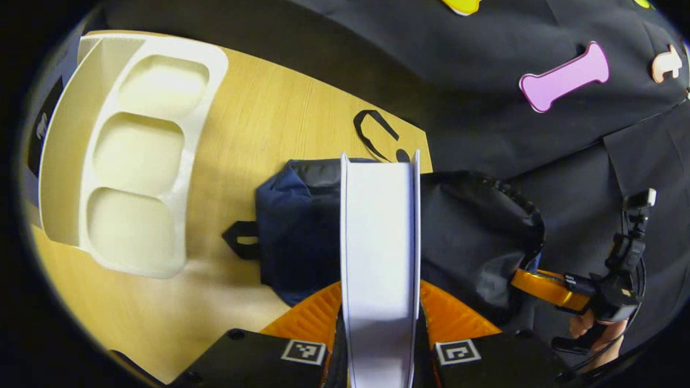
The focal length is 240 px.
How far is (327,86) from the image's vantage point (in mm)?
499

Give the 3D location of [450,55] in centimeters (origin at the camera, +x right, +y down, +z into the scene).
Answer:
(19.5, -31.3, 35.5)

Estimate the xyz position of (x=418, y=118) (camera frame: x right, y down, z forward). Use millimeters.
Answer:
(211, -251, 628)

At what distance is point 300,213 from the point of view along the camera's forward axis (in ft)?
1.143

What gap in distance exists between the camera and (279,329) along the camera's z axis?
8.8 centimetres

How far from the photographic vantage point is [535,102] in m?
0.406

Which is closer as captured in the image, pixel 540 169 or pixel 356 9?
pixel 356 9

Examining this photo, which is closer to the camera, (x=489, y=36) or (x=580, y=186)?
(x=489, y=36)

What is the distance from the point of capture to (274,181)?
349 mm

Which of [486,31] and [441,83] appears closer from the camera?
[486,31]

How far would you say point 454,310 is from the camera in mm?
96

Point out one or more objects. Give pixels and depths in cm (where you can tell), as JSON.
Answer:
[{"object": "dark blue schoolbag", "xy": [298, 233], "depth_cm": 34.5}, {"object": "white bookshelf", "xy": [135, 152]}, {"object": "wooden table", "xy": [246, 115], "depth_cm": 36.7}, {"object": "white book", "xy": [381, 263], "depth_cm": 10.8}]

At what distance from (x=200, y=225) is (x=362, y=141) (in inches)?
15.41

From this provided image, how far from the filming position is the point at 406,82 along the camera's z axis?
462 millimetres

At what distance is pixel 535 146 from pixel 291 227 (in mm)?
772

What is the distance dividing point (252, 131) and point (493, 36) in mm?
490

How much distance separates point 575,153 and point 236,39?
1.057 metres

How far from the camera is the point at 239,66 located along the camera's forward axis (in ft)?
1.193
